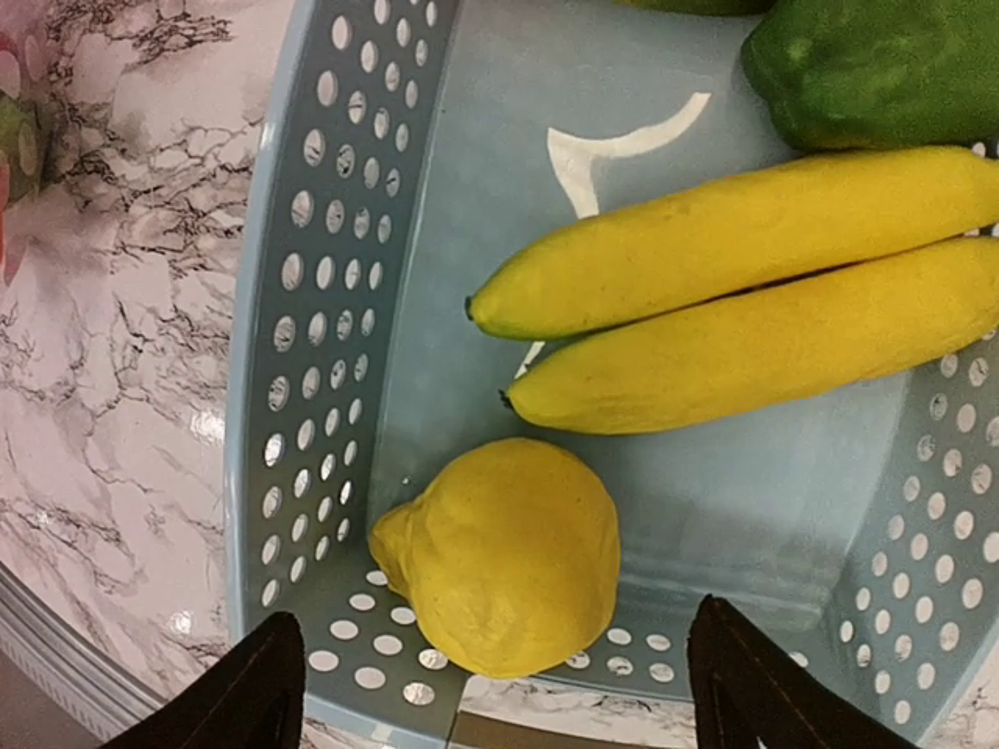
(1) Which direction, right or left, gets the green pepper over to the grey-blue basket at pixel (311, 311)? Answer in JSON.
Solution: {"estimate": "left"}
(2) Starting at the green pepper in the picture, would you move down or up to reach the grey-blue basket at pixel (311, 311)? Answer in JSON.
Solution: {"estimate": "down"}
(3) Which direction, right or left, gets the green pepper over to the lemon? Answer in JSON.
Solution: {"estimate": "left"}
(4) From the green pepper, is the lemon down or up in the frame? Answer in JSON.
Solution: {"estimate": "down"}
